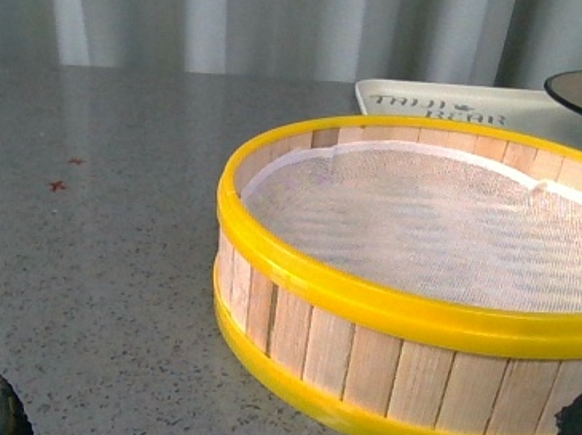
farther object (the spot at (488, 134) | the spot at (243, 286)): the spot at (488, 134)
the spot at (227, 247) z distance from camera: 276 mm
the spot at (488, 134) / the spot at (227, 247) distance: 198 mm
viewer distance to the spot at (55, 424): 231 mm
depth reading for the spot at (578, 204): 367 mm
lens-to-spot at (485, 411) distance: 224 mm
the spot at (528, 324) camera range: 213 mm
